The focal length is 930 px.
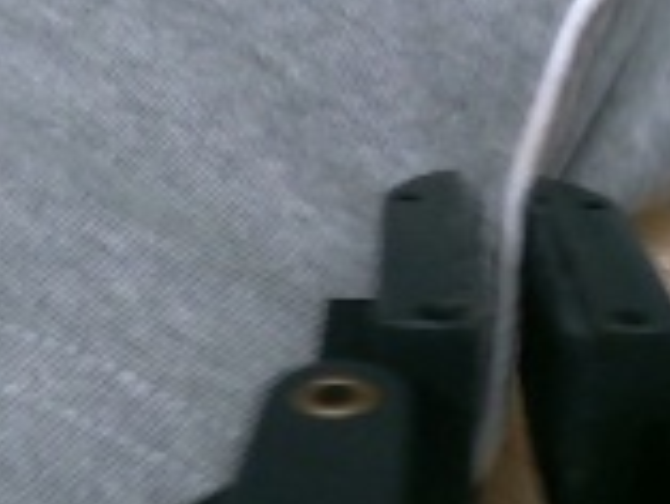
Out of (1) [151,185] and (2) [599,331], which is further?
(1) [151,185]

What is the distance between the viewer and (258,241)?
10.3cm

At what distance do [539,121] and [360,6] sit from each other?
1.21 inches

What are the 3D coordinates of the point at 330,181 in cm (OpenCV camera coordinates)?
(0.0, -0.8, 10.5)

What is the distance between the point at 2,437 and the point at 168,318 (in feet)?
0.07

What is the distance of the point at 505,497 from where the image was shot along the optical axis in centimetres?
10.6

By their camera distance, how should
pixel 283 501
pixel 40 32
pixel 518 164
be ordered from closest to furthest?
1. pixel 283 501
2. pixel 518 164
3. pixel 40 32

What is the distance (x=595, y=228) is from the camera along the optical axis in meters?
0.09

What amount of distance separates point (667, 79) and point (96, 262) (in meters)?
0.07

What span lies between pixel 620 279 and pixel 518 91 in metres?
0.03

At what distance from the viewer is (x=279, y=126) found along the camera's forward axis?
110 millimetres

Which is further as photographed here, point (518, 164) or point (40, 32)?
point (40, 32)

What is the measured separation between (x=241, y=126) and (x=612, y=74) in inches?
1.70

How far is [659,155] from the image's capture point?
9.7 centimetres

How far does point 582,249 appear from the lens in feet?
0.27

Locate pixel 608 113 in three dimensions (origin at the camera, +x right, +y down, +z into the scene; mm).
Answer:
(30, -15, 99)

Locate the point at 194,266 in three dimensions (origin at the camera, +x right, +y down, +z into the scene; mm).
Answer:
(-15, 2, 103)

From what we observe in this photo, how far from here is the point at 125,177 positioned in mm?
109

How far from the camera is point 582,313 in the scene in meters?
0.08

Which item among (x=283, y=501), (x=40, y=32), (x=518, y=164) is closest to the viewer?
(x=283, y=501)

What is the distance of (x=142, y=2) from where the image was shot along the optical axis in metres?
0.12

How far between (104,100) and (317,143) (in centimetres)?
2.8
